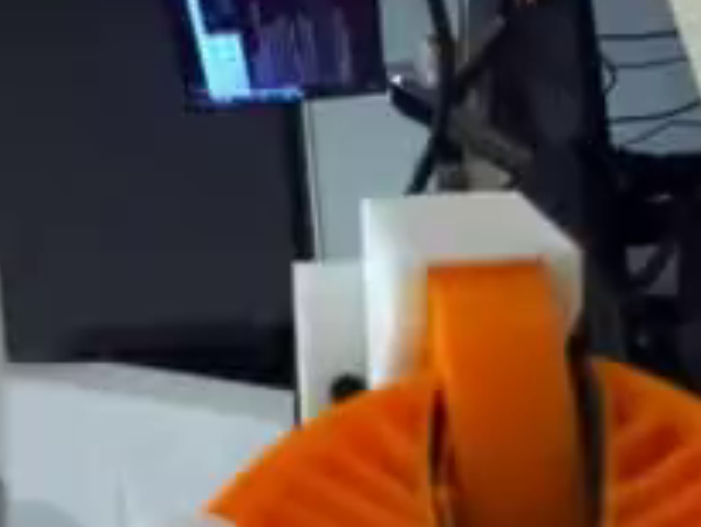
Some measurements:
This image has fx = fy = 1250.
Range to the spot at pixel (241, 76)? Roughly is fine. Reply in plain English.
It's 2.4 metres away.
What distance is the spot at pixel (135, 241) from the camera at? Roughly is fine. Reply in plain English.
Approximately 3.0 metres.
Work out how far the spot at pixel (213, 299) is from the camera's viewpoint. Roughly is fine. Reply in plain English.
2.9 metres, roughly.
What distance is the spot at pixel (32, 326) from the camera at? Roughly is fine. Reply in plain English.
The spot at pixel (32, 326) sits about 2.9 metres away.
Which of these two is further from the camera: the spot at pixel (165, 5), the spot at pixel (56, 200)? Reply in plain English.
I'd go with the spot at pixel (56, 200).
